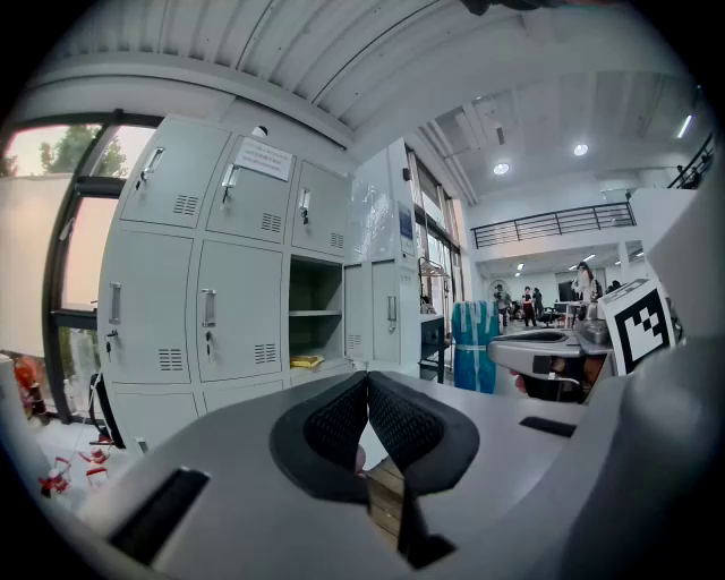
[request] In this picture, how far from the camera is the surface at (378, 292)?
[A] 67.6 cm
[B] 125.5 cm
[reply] [A]
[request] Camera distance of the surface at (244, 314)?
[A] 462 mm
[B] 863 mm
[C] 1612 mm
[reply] [A]
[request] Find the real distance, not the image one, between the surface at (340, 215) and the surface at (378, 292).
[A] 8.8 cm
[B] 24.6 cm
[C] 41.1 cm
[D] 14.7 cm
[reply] [C]
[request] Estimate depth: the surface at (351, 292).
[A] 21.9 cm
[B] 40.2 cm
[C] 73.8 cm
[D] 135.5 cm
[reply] [C]
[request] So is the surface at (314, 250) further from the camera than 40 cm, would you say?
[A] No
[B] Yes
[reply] [B]
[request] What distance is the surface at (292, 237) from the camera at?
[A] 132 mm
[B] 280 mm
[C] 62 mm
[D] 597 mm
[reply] [D]
